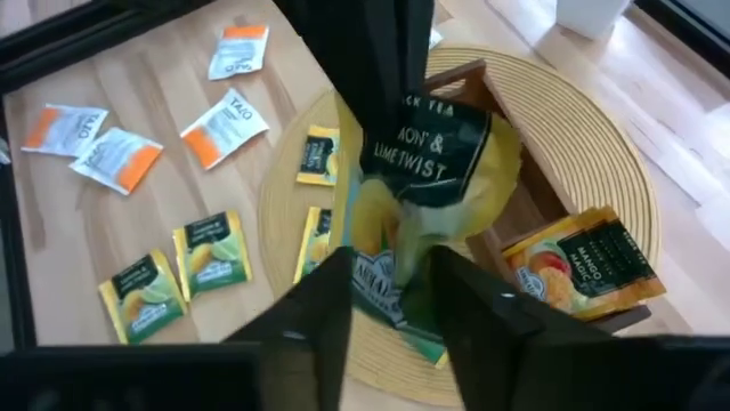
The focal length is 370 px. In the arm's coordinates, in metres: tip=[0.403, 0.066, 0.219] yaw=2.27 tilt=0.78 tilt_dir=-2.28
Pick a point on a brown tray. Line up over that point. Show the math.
Brown tray: pixel (519, 217)
Spot straight below the gripper: (398, 265)
Error right in the image ≈ 0.097 m
Error up in the image ≈ 0.094 m
Image right, in the arm's axes = (cos(yaw), sin(yaw)) = (cos(2.27), sin(2.27)) = (-0.644, 0.765)
Image up, in the arm's axes = (-sin(yaw), cos(yaw)) = (-0.765, -0.644)
Move = error right * image right + error up * image up = 0.097 * (-0.644, 0.765) + 0.094 * (-0.765, -0.644) = (-0.134, 0.014) m
Target = tip + move = (0.403, 0.066) + (-0.134, 0.014) = (0.269, 0.080) m
Distance to move = sqrt((-0.134)^2 + 0.014^2) = 0.135 m
Lined up before moving (within 0.02 m)? 0.135 >= 0.02, so no
